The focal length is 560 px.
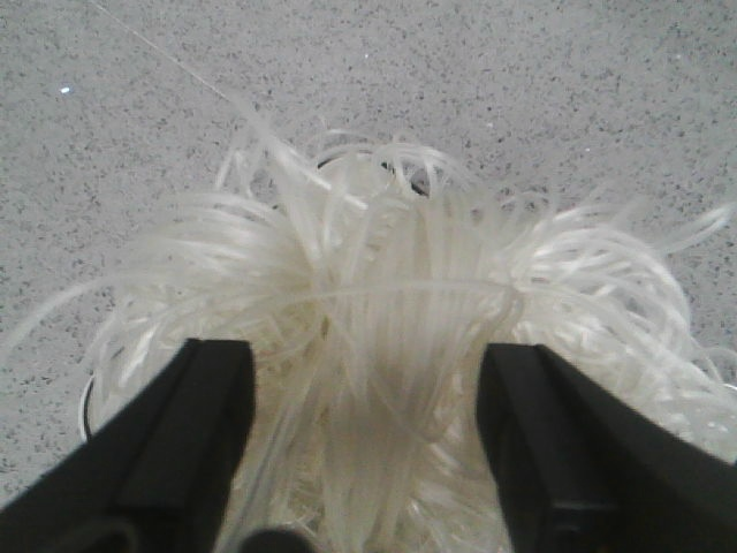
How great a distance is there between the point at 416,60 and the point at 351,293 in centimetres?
17.2

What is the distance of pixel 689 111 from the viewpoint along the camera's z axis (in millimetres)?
248

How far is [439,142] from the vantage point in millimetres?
251

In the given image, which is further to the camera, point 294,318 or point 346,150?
point 346,150

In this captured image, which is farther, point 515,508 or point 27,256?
point 27,256

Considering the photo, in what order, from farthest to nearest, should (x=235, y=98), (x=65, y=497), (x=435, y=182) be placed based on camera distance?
(x=235, y=98), (x=435, y=182), (x=65, y=497)

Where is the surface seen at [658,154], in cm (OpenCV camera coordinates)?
(12.2, -4.0, 24.0)

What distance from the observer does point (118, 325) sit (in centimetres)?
22.7

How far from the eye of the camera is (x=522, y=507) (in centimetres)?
8.4

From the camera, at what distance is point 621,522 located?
7.4 cm

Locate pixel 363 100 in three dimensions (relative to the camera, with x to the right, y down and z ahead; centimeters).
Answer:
(-0.3, -7.0, 26.2)

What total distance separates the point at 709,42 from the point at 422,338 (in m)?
0.228

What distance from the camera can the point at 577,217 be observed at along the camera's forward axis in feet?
0.515

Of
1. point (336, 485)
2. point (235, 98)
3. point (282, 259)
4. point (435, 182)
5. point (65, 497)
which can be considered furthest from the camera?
point (235, 98)

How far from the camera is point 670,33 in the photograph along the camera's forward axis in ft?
0.870

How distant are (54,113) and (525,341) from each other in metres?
0.246

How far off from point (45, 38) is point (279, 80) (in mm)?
128

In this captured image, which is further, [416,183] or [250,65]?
[250,65]

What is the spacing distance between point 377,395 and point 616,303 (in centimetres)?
7.7

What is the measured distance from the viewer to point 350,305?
0.132 meters

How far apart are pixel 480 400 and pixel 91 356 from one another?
17.1 cm

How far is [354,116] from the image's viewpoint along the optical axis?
0.259 m

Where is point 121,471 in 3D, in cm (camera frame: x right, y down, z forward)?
(-3.2, 2.9, 7.4)
